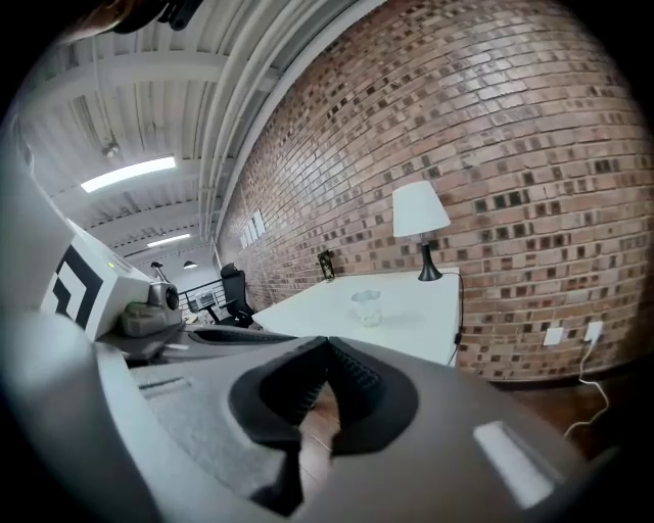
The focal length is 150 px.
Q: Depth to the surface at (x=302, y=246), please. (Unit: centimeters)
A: 127.6 cm.
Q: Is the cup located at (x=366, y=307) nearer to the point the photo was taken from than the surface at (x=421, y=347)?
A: Nope.
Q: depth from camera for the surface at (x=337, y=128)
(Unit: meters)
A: 0.755 m.
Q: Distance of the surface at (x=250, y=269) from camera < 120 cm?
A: Nope.
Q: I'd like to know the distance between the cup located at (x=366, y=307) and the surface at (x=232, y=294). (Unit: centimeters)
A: 192.3 cm.
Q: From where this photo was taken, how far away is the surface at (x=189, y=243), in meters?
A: 3.850 m.
